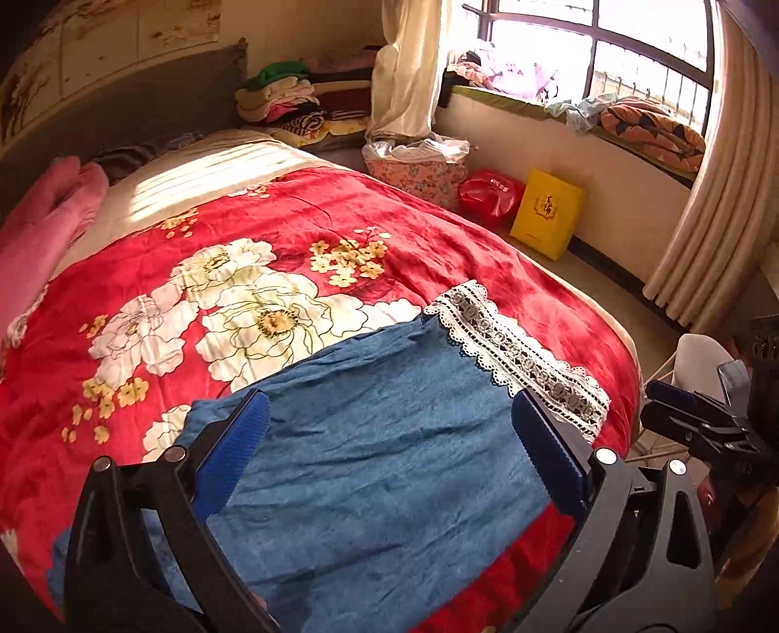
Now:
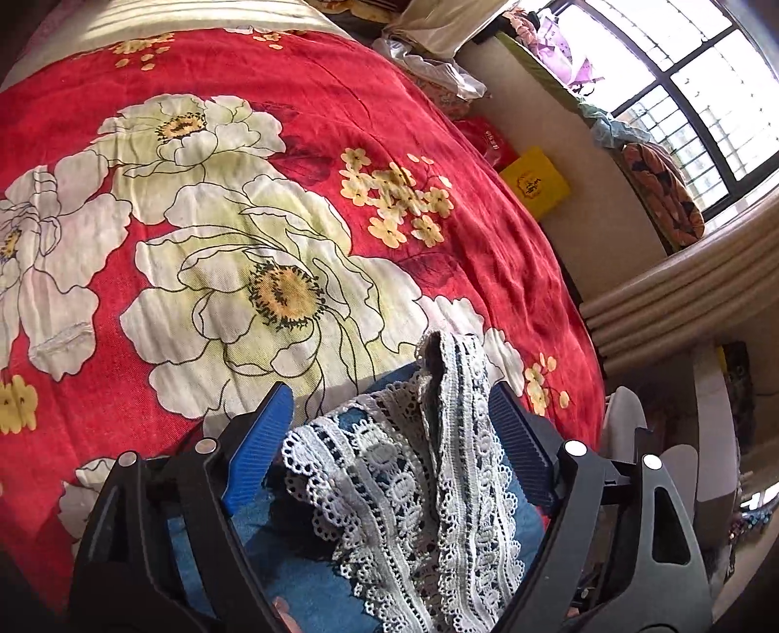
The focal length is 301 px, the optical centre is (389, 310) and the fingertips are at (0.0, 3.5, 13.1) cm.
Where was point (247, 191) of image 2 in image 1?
[256, 283]
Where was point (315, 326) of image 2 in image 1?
[291, 332]
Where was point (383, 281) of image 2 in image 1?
[336, 304]
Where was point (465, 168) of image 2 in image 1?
[405, 219]
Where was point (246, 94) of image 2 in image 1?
[250, 234]
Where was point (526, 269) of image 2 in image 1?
[466, 263]
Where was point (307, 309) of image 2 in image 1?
[288, 326]
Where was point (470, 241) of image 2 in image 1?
[403, 263]
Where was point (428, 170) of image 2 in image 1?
[369, 234]
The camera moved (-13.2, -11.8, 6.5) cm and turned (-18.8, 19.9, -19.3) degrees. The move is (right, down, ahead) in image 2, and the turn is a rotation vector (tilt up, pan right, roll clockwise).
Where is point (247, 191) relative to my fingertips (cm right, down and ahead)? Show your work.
Same point in image 1: (256, 283)
Lens distortion: large, but it has little effect on this depth
With the camera's turn undone = (256, 283) rotated by (18.8, -19.9, 19.3) degrees = (116, 67)
Disparity in x = 116 - 247 = -131 px
Pixels from centre = 116 - 389 = -273 px
Depth = (focal length · move right - pixels from centre · move ahead) / disparity = (301 · (-13.2) - (-273) · 6.5) / (-131) = (-3973.2 - (-1774.5)) / (-131) = -2198.7 / (-131) = 16.8 cm
Right of the camera ≈ -9.1 cm
Down from the camera ≈ -7.7 cm
Offset = (right, down, depth) - fingertips = (-9.1, -7.7, 16.8) - (0.0, 3.5, 13.1) = (-9.1, -11.2, 3.7) cm
Between the fingers? no
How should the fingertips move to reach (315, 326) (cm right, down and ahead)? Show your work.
Same point in image 1: (291, 332)
Lens distortion: small
With the camera's turn undone = (291, 332) rotated by (18.8, -19.9, 19.3) degrees = (162, 161)
Disparity in y = 161 - 326 = -165 px
Pixels from centre = 161 - 310 = -149 px
Depth = (focal length · move down - pixels from centre · move ahead) / disparity = (301 · (-11.8) - (-149) · 6.5) / (-165) = (-3551.8 - (-968.5)) / (-165) = -2583.3 / (-165) = 15.7 cm
Right of the camera = (x - centre x) · depth / focal length = (315 - 389) · 15.7 / 301 = -3.9 cm
Down from the camera = (y - centre y) · depth / focal length = (326 - 310) · 15.7 / 301 = 0.8 cm
Offset = (right, down, depth) - fingertips = (-3.9, 0.8, 15.7) - (0.0, 3.5, 13.1) = (-3.9, -2.7, 2.6) cm
Between the fingers? no
